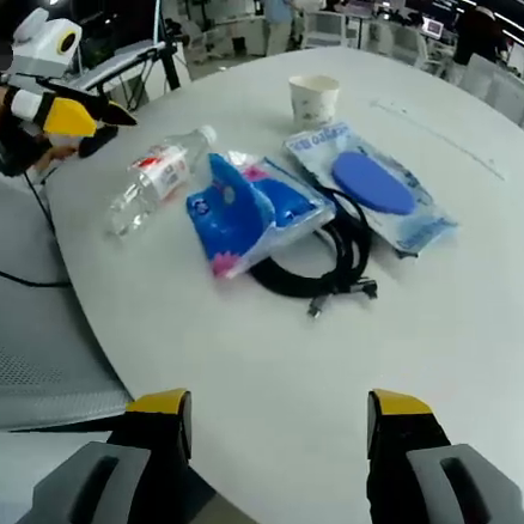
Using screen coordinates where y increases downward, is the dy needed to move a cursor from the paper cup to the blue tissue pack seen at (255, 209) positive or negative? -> Positive.
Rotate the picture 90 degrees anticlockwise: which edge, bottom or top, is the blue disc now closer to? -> Top.
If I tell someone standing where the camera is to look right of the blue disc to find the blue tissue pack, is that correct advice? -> No.
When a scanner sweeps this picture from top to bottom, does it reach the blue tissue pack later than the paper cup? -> Yes.
